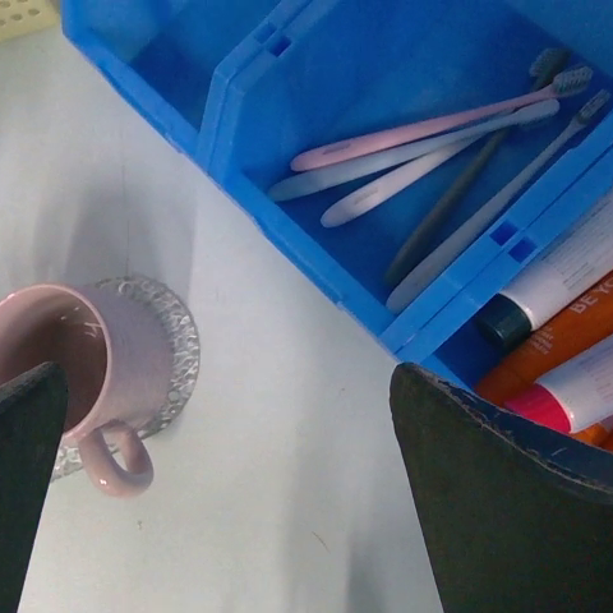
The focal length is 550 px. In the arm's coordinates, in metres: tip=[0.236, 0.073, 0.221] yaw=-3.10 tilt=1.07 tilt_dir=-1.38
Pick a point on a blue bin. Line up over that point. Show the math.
Blue bin: pixel (245, 90)
Going straight down, the gripper lands at: (313, 387)
Error right in the picture ≈ -0.017 m
Error up in the picture ≈ 0.145 m
Picture right, in the arm's axes = (cos(yaw), sin(yaw)) = (cos(-3.10), sin(-3.10)) = (-0.999, -0.042)
Picture up, in the arm's axes = (-sin(yaw), cos(yaw)) = (0.042, -0.999)
Move = error right * picture right + error up * picture up = -0.017 * (-0.999, -0.042) + 0.145 * (0.042, -0.999) = (0.023, -0.144) m
New position = tip + move = (0.236, 0.073) + (0.023, -0.144) = (0.259, -0.071) m
Distance to move = sqrt(0.023^2 + (-0.144)^2) = 0.146 m
Lined up before the move (within 0.02 m)? 0.146 >= 0.02, so no
